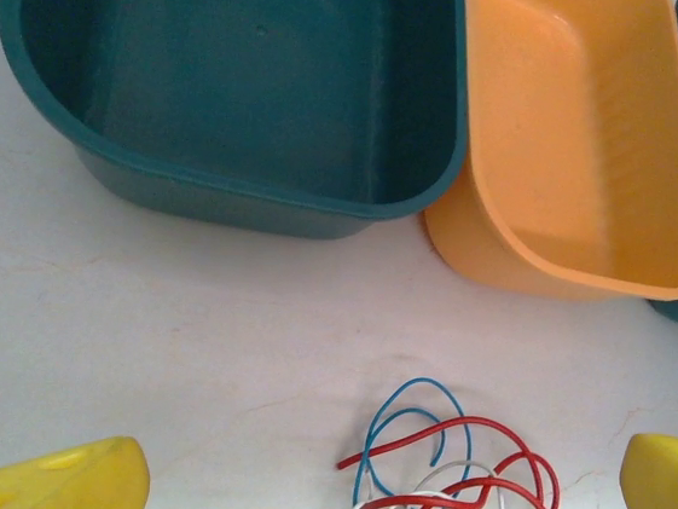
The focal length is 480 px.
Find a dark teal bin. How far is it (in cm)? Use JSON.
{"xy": [284, 114], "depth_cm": 23.9}
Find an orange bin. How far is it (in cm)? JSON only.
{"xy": [577, 200], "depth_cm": 31.5}
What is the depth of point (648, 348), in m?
0.314
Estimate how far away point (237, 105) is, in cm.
23.0
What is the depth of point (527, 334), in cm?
27.4
